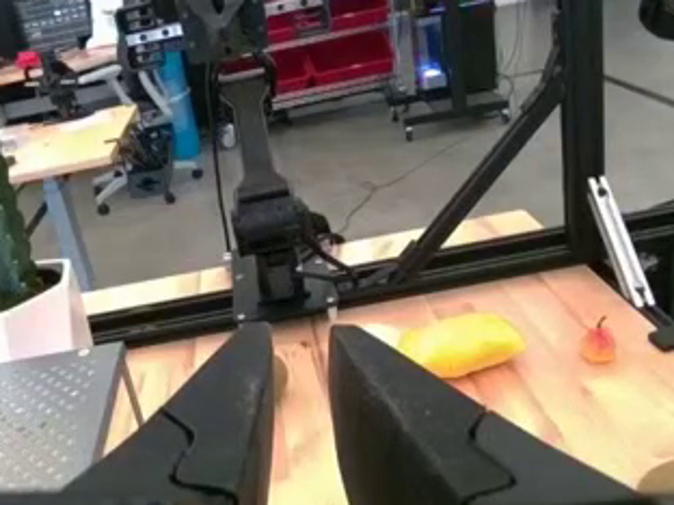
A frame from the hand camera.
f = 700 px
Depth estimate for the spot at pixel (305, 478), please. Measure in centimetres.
60.1
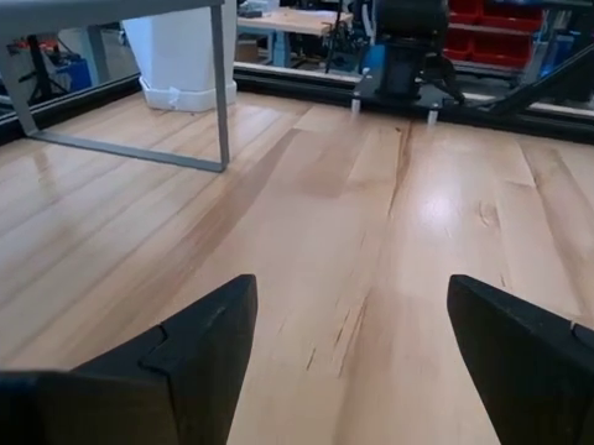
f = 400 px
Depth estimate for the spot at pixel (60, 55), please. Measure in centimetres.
299.3
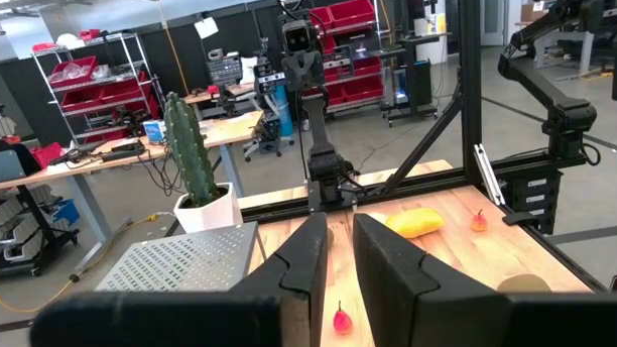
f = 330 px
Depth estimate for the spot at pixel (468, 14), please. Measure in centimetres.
65.2
